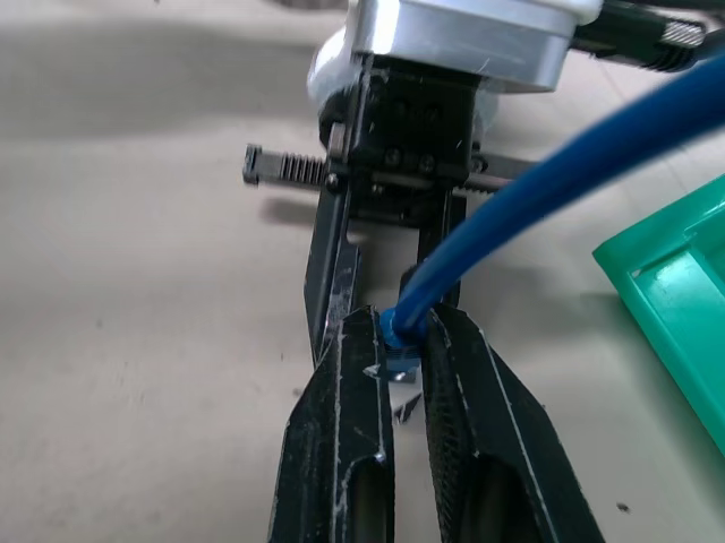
Checking pixel (173, 132) against pixel (339, 337), the one with less depth is pixel (339, 337).
Pixel (354, 325) is at a depth of 82 millimetres.
From where the picture was taken, pixel (188, 25) is about 217 millimetres away.
Pixel (448, 356) sits 71 millimetres from the camera.
In camera coordinates, pixel (331, 421) has a depth of 62 millimetres.
